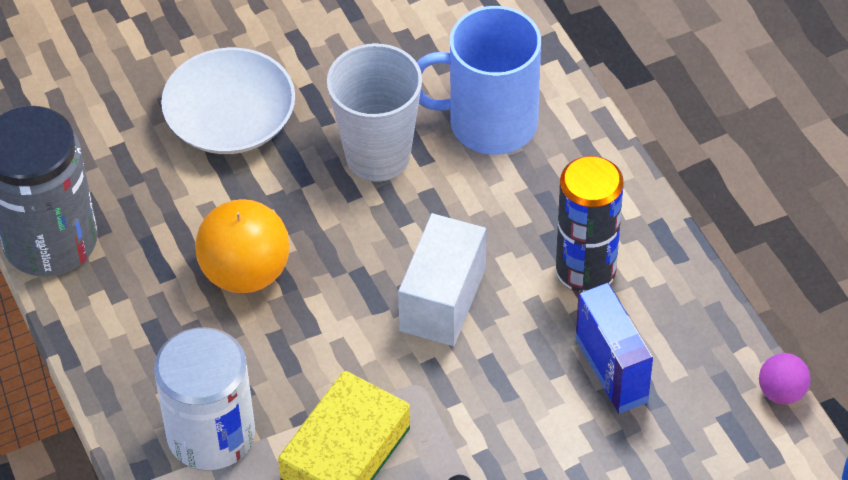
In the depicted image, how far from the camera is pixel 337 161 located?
223.5cm

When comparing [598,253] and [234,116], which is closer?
[598,253]

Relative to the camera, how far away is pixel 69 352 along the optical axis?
6.945 ft

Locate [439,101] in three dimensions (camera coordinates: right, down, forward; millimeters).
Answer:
(14, -125, 2235)

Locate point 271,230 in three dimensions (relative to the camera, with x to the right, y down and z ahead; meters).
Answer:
(-0.130, -0.008, 2.108)

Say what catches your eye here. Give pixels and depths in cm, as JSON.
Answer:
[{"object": "mug", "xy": [488, 97], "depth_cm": 217.2}]

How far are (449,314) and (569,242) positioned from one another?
11.9 cm

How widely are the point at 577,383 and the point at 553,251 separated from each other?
0.14m

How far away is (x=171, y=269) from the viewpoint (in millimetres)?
2167

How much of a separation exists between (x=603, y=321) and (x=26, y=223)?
0.50 meters

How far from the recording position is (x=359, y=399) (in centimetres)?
203.8

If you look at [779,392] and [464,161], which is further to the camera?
[464,161]

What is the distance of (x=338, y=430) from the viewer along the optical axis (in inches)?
79.55

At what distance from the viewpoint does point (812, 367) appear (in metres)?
3.19

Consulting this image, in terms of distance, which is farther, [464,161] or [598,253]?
[464,161]

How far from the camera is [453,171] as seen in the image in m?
2.23

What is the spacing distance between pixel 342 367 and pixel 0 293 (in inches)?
34.77

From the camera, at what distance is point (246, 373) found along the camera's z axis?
1.98 m
